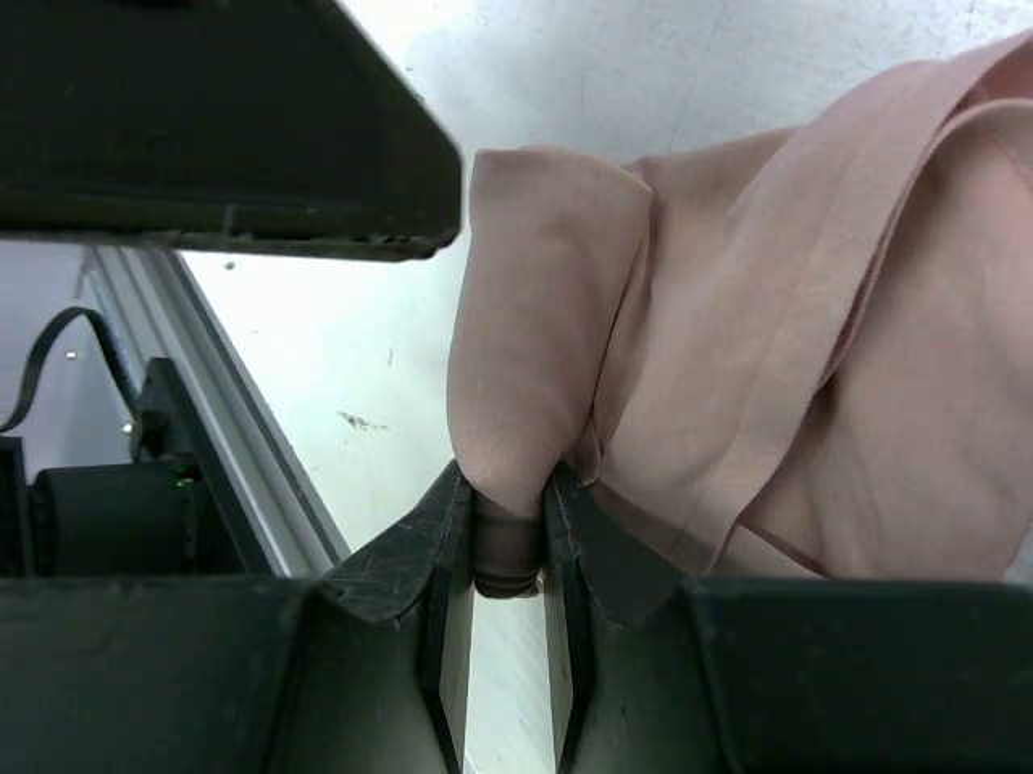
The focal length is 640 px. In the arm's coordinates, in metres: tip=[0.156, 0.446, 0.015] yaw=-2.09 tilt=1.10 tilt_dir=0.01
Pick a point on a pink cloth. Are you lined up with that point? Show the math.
Pink cloth: at (765, 334)
Spot straight below the gripper: (538, 460)
Error right in the picture ≈ 0.064 m
Error up in the picture ≈ 0.026 m
Picture right, in the arm's axes = (cos(yaw), sin(yaw)) = (cos(-2.09), sin(-2.09)) = (-0.496, -0.868)
Picture up, in the arm's axes = (-sin(yaw), cos(yaw)) = (0.868, -0.496)
Move = error right × picture right + error up × picture up = 0.064 × (-0.496, -0.868) + 0.026 × (0.868, -0.496) = (-0.009, -0.068) m
Goal = tip + move = (0.156, 0.446) + (-0.009, -0.068) = (0.147, 0.378) m
Length of the move = √((-0.009)² + (-0.068)²) = 0.069 m
Lined up (within 0.02 m)? 0.069 ≥ 0.02, so no
